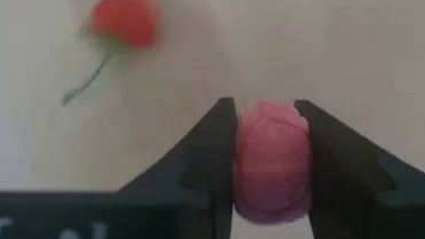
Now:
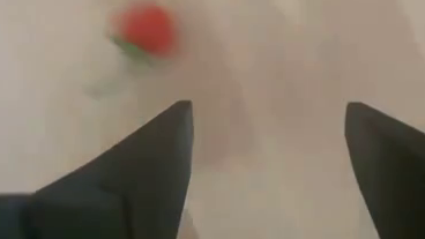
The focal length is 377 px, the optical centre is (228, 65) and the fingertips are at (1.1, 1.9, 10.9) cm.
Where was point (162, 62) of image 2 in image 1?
[145, 55]
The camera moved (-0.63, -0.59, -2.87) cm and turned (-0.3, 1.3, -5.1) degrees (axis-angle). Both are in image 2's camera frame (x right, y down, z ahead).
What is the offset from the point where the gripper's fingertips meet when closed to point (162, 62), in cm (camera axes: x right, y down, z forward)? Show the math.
In image 1: (145, 55)
Lens distortion: small
With the camera's turn undone = (145, 55) rotated by (0.3, -1.3, 5.1) degrees = (137, 45)
Shift in x = 137 − 162 = -25 px
Pixels from centre = 137 − 228 = -91 px
Depth = (focal length × move right − pixels from centre × move ahead) / shift = (377 × (-0.63) − (-91) × (-2.87)) / (-25) = (-237.51 − 261.17) / (-25) = -498.68 / (-25) = 19.9 cm
Right of the camera = (x − centre x) × depth / focal length = (162 − 228) × 19.9 / 377 = -3.5 cm
Down from the camera = (y − centre y) × depth / focal length = (62 − 65) × 19.9 / 377 = -0.2 cm
Offset = (right, down, depth) − fingertips = (-3.5, -0.2, 19.9) − (1.1, 1.9, 10.9) = (-4.6, -2.1, 9.0) cm
Between the fingers? no
